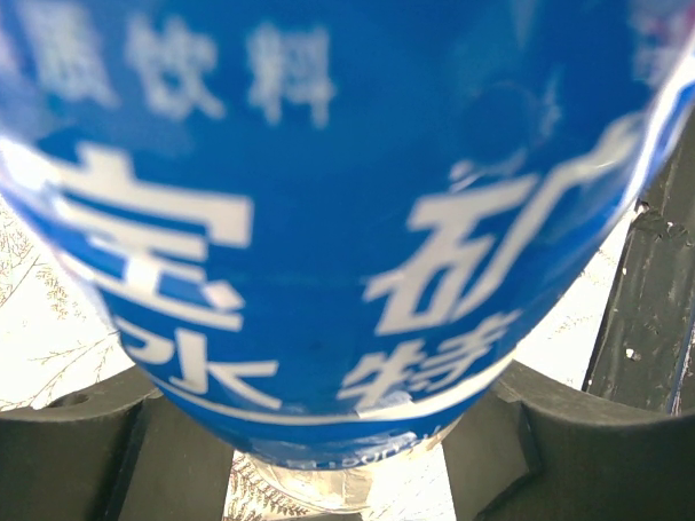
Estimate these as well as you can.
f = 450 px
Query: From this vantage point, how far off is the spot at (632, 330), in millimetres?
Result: 289 mm
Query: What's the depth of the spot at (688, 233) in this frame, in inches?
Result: 12.1 in
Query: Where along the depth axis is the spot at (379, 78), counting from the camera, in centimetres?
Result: 3.9 cm
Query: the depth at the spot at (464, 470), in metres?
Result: 0.100 m
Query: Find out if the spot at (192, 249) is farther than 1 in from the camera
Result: Yes
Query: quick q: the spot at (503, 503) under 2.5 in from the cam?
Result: No
